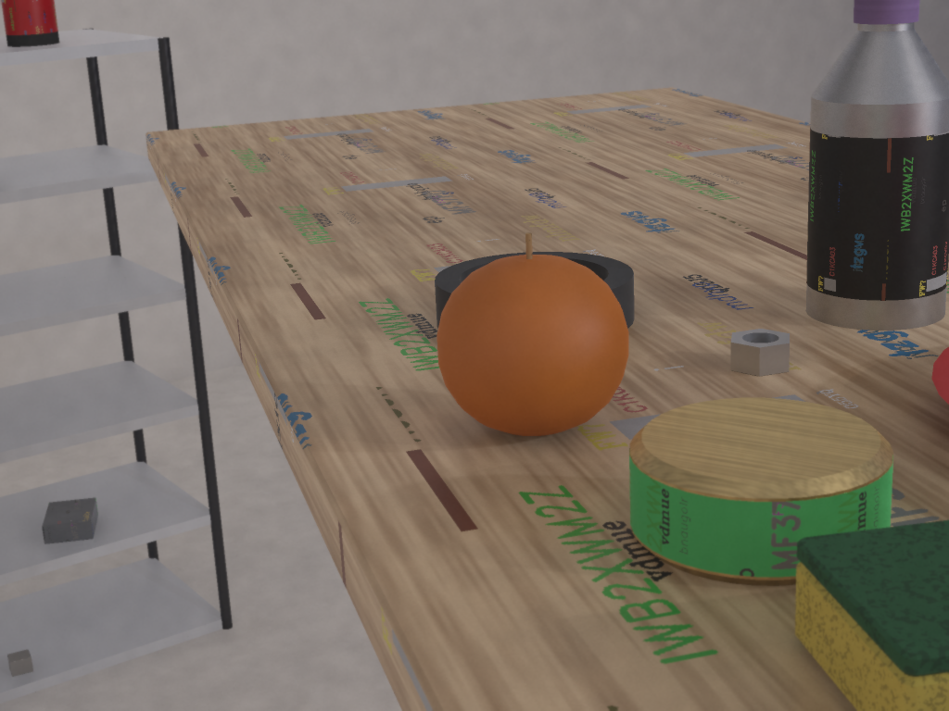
Q1. From this vantage point, how far off is the bottle near 879,179, in meters? No need to be exact.
A1. Depth: 0.68 metres.

Q2. Depth reading at the nut near 760,352, in meters? No need to be exact.
A2. Looks like 0.64 metres.

Q3. Depth order question: does the can near 753,485 come after pixel 578,371 going away from the camera? (yes/no)
A3. no

Q4. Say the depth of pixel 563,249. Answer in meters. No need to be exact.
A4. About 0.89 metres.

Q5. Work out which of pixel 83,503 and pixel 506,271 is closer to the camera.
A5. Pixel 506,271 is closest.

Q6. what is distance of pixel 906,71 to the camera
Answer in meters. No need to be exact.
A6. Pixel 906,71 sits about 0.67 metres away.

